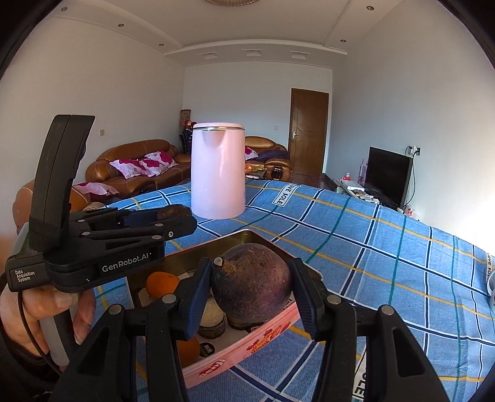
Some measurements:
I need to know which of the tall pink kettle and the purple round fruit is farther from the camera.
tall pink kettle
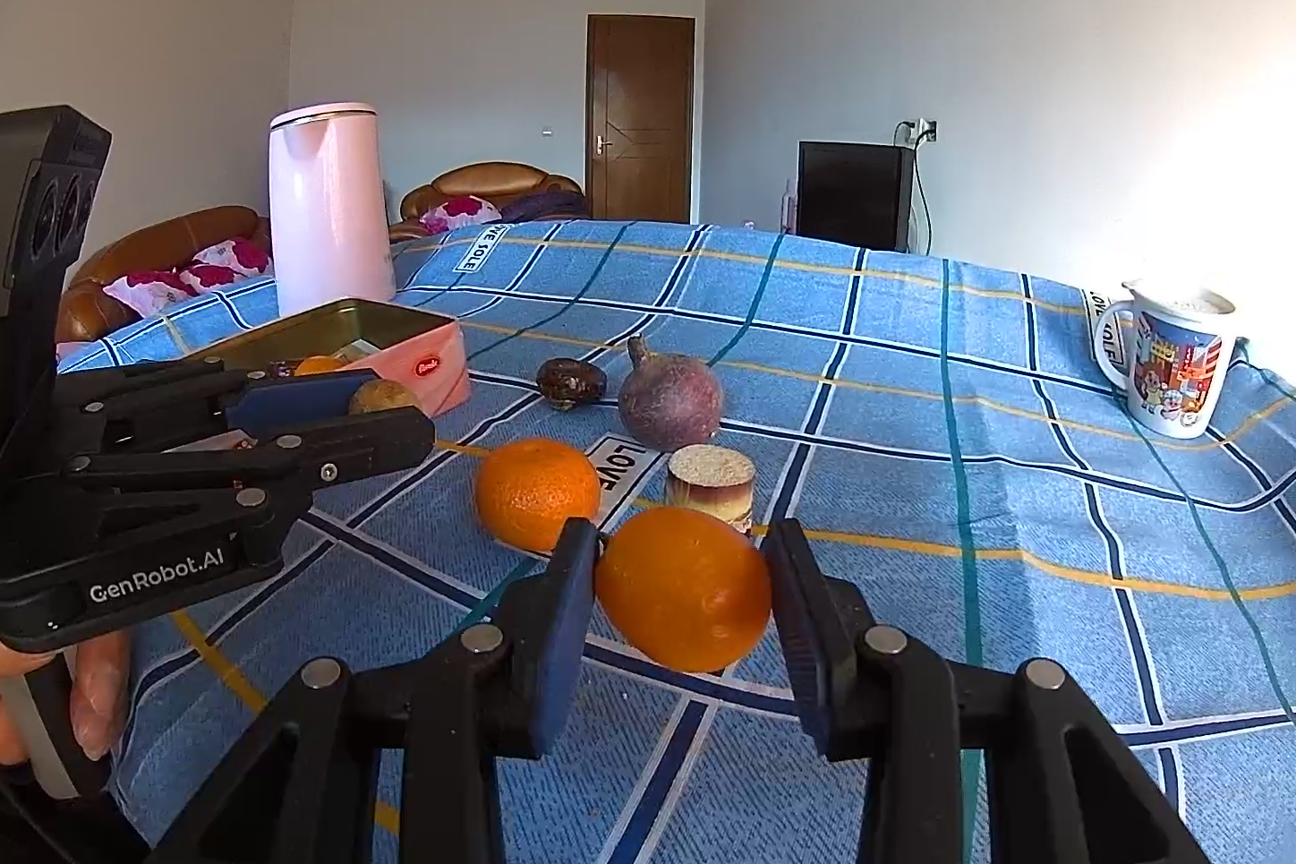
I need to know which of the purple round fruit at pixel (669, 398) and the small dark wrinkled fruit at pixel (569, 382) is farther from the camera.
small dark wrinkled fruit
